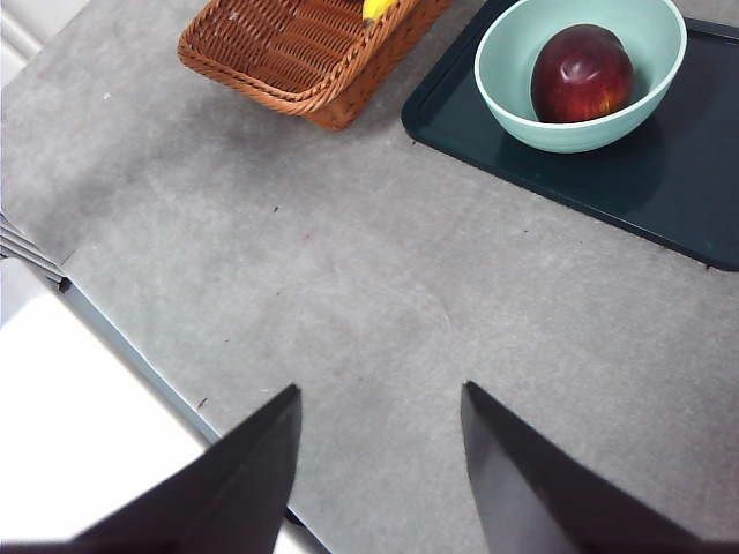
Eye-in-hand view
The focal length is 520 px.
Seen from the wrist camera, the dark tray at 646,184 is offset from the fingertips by 16 centimetres right.
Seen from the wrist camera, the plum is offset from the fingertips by 12 centimetres right.
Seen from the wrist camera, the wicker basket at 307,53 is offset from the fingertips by 6 centimetres left.
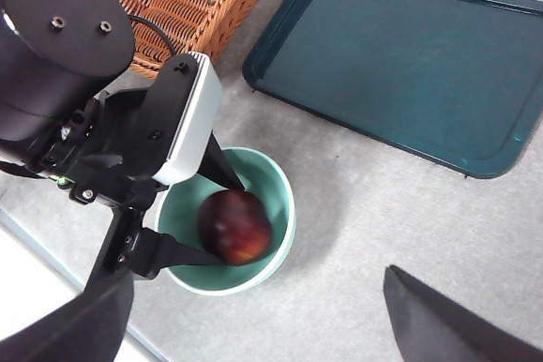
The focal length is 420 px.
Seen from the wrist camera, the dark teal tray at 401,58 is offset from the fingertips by 13 centimetres right.
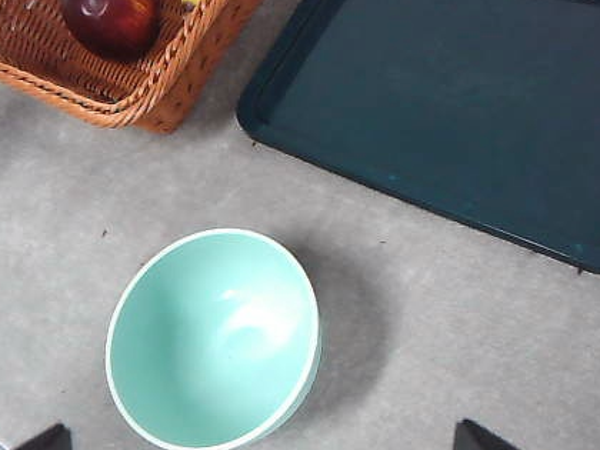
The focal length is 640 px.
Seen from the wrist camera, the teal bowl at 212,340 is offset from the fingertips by 3 centimetres left.
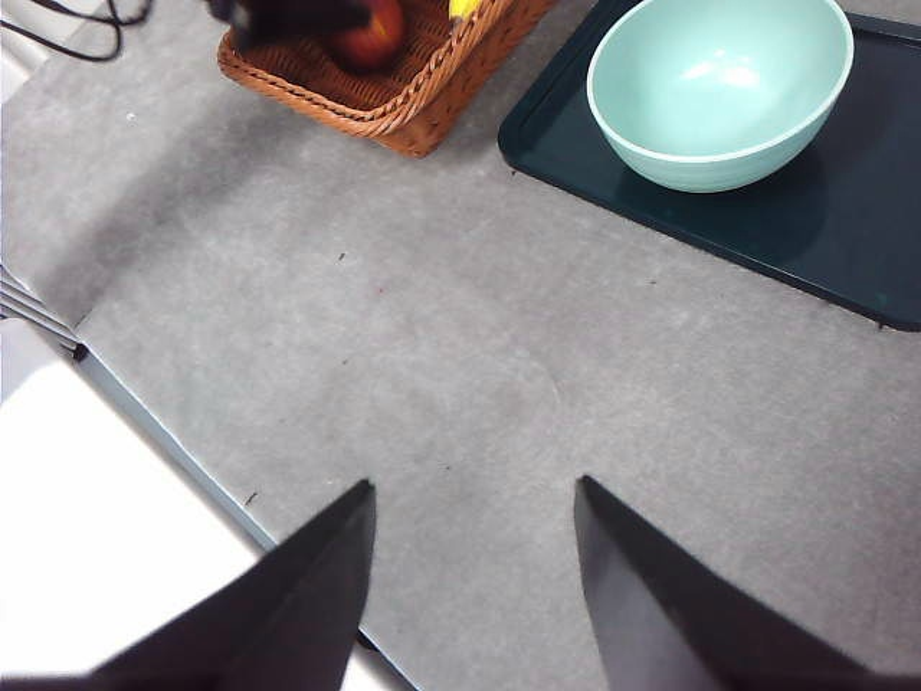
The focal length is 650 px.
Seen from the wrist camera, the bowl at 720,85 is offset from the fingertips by 14 centimetres right.
